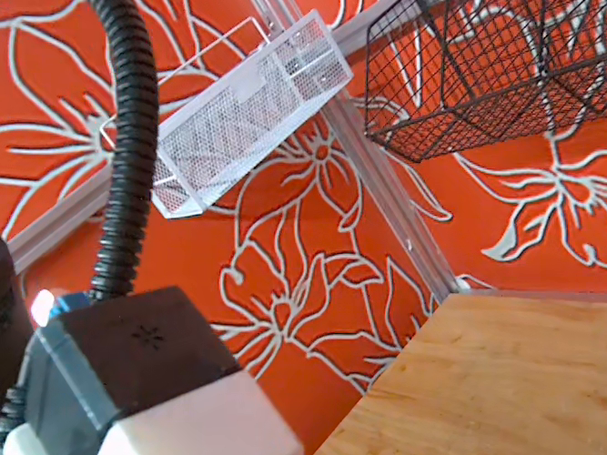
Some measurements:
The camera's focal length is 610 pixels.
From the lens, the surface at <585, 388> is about 0.598 m away.
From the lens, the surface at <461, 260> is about 0.933 m away.
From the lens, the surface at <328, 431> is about 0.895 m away.
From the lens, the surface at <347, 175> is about 0.937 m away.
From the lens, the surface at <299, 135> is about 0.904 m away.
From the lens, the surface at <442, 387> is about 0.764 m away.
